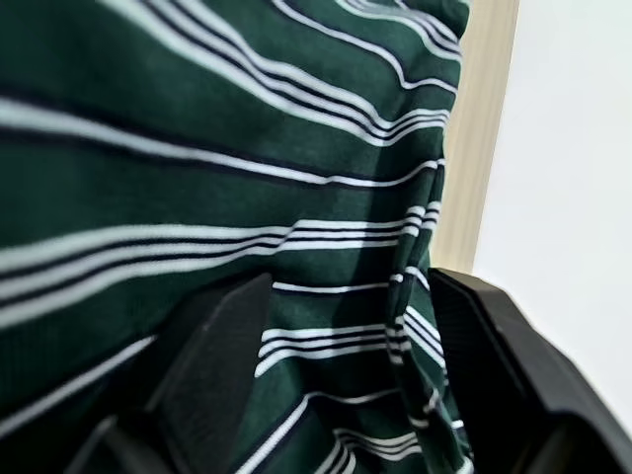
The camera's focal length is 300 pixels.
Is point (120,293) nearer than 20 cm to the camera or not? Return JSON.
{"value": true}
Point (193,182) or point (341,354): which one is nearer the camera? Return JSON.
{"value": "point (193,182)"}
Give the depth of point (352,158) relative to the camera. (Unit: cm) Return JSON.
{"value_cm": 11.5}
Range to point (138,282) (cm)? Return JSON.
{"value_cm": 7.2}
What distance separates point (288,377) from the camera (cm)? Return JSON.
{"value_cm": 10.5}
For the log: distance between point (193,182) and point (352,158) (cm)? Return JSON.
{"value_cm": 6.2}
